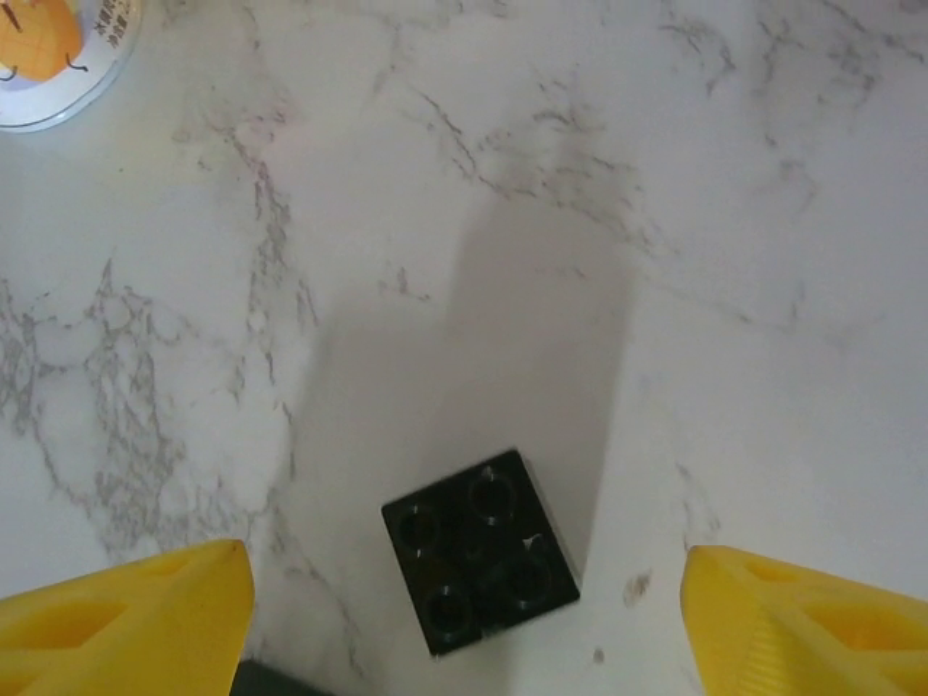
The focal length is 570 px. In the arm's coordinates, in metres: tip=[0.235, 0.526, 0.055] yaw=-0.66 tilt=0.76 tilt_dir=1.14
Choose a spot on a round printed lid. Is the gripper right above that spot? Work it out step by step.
Round printed lid: at (60, 45)
Where the gripper would land: (487, 566)
Error right in the picture ≈ -0.138 m
Error up in the picture ≈ 0.155 m
Picture right, in the arm's axes = (cos(yaw), sin(yaw)) = (cos(-0.66), sin(-0.66)) = (0.790, -0.613)
Picture up, in the arm's axes = (-sin(yaw), cos(yaw)) = (0.613, 0.790)
Move = error right * picture right + error up * picture up = -0.138 * (0.790, -0.613) + 0.155 * (0.613, 0.790) = (-0.014, 0.207) m
New position = tip + move = (0.235, 0.526) + (-0.014, 0.207) = (0.221, 0.733) m
Distance to move = sqrt((-0.014)^2 + 0.207^2) = 0.207 m
Lined up (within 0.02 m)? 0.207 >= 0.02, so no
